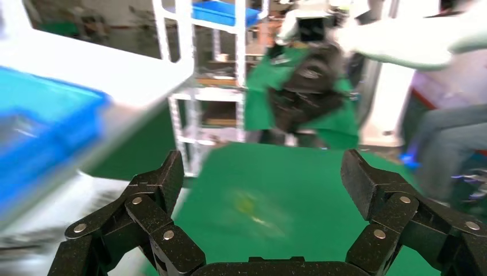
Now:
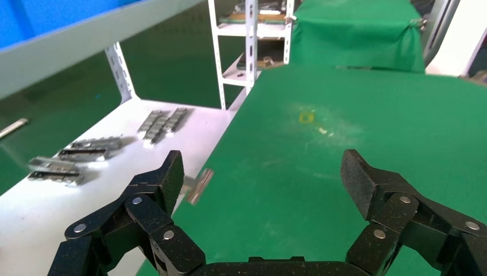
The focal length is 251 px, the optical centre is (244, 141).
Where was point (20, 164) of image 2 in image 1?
out of view
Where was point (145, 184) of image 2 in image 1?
on the gripper
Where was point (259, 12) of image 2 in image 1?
[213, 78]
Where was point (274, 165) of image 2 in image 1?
hidden
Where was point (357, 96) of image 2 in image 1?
[295, 181]
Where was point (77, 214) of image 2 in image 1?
out of view
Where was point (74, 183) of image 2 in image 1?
out of view
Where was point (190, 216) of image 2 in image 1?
out of view
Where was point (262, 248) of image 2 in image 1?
out of view
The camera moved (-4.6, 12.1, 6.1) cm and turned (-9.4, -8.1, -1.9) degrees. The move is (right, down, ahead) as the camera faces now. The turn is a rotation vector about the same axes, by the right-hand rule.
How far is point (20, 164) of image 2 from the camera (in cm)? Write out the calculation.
Match in image 1: out of view, so can't triangulate
Estimated depth ~ 193.1 cm
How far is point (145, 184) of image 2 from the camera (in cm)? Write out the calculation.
Match in image 1: it moves with the camera, so can't triangulate
Estimated depth ~ 12.0 cm
